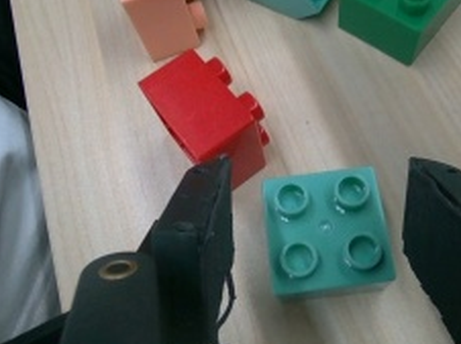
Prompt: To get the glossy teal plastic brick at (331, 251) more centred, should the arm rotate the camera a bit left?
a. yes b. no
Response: b

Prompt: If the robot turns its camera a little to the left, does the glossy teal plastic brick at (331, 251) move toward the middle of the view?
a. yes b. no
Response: b

